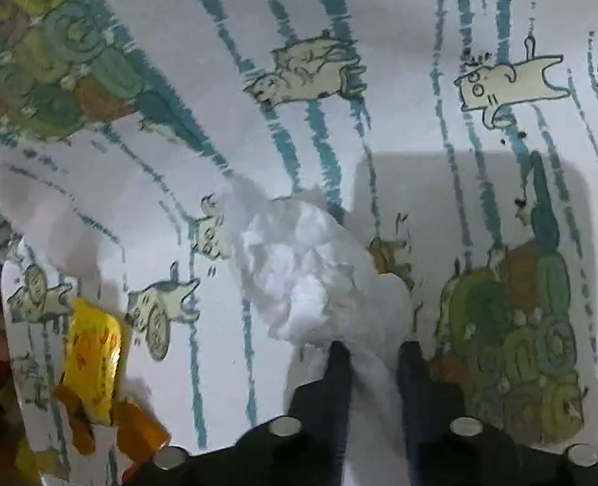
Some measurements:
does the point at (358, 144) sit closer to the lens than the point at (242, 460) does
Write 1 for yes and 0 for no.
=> 0
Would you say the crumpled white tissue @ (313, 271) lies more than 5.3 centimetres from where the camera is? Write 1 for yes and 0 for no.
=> 1
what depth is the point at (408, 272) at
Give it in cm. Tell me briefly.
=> 13.9 centimetres, roughly.
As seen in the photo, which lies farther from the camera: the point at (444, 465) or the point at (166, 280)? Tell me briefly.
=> Probably the point at (166, 280).
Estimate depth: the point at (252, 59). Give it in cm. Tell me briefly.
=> The depth is 11.8 centimetres.
